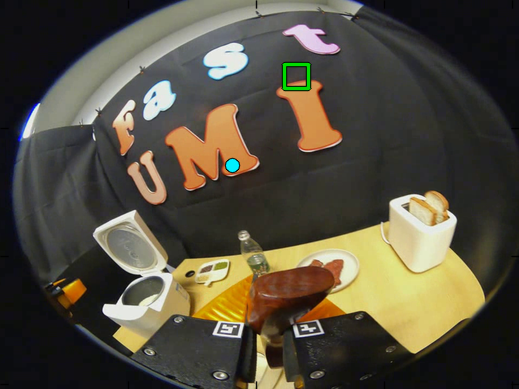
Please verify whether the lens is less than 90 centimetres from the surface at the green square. Yes.
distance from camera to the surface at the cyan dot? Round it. 66 centimetres.
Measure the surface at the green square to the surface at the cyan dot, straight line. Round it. 47 centimetres.
